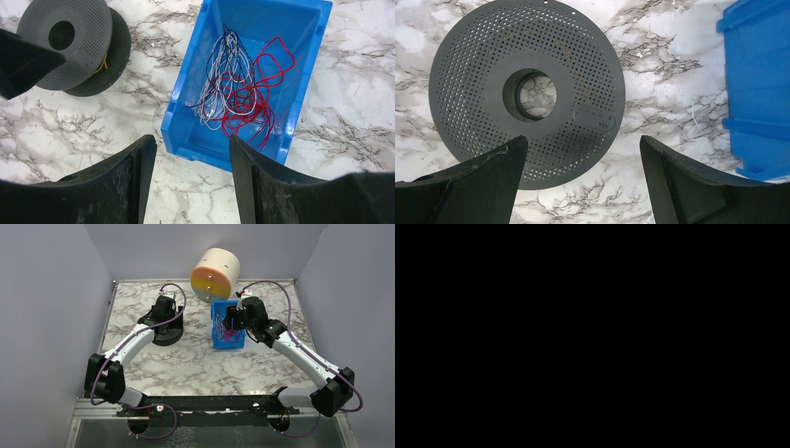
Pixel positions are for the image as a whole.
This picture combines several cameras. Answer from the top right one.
Query: How far must the fingertips go to be at the spool near (488, 56), in m?
Result: 0.138 m.
